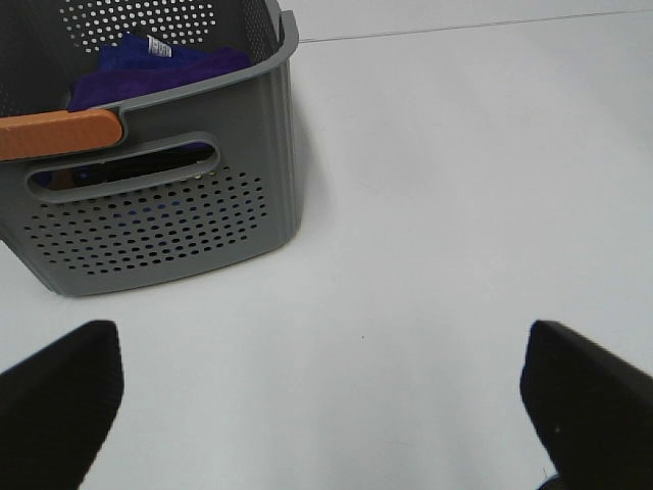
Query: Measure how much further back the spot at x=202, y=49 is relative to the spot at x=569, y=167. Reply in plain English.
Result: Behind the spot at x=569, y=167, at a greater camera distance, sits the spot at x=202, y=49, by 8.2 cm.
Query: How far apart are the spot at x=569, y=167 and the spot at x=202, y=49 in real space, point to point? Reply in plain English.
Result: Measured point to point, the spot at x=569, y=167 and the spot at x=202, y=49 are 38.9 cm apart.
Query: What's the camera depth reading for the spot at x=299, y=322? Reply in plain English.
Result: The spot at x=299, y=322 has a depth from the camera of 37.6 cm.
Query: what is distance between the spot at x=636, y=267 and the spot at x=418, y=55
Reply in plain English.
Result: The actual distance between the spot at x=636, y=267 and the spot at x=418, y=55 is close to 33.3 cm.
